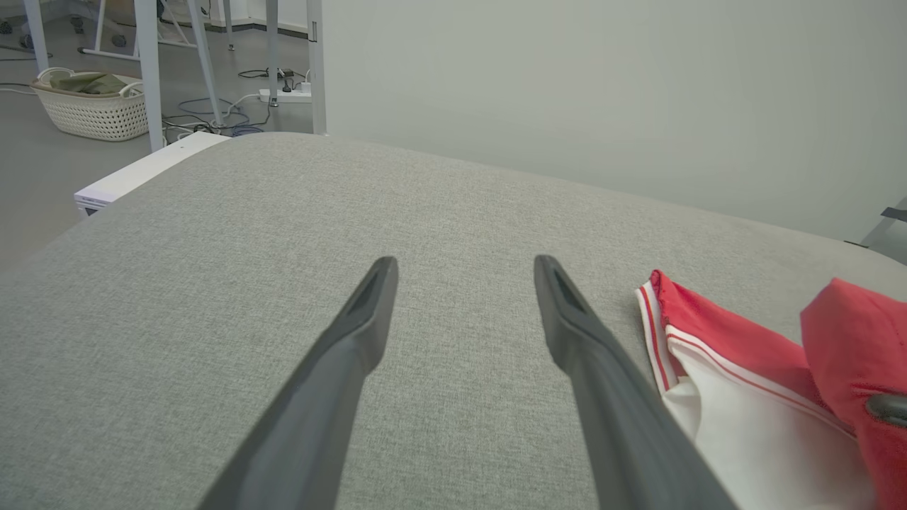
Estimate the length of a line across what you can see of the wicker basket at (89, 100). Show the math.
Physical size ~ 19.8 cm
Edges: (86, 137), (93, 72)
Apparent size = sqrt((93 - 86)**2 + (137 - 72)**2) = 65 px
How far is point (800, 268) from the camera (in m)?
0.376
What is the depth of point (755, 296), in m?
0.314
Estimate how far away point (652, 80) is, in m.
0.588
